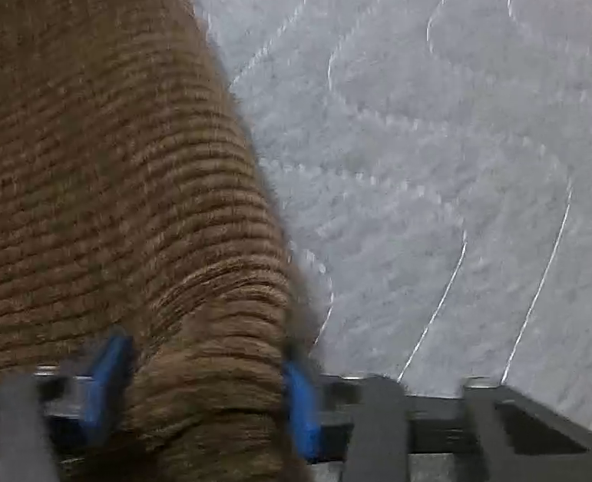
In this picture, how far from the camera is point column 239, row 189 in m? 0.165
Determine the distance from point column 33, row 214 to point column 258, row 420. Measure in m. 0.095
depth of point column 380, row 231
Measure in m. 0.203
what is distance of point column 572, row 451 to the camera
Measure in m. 0.075
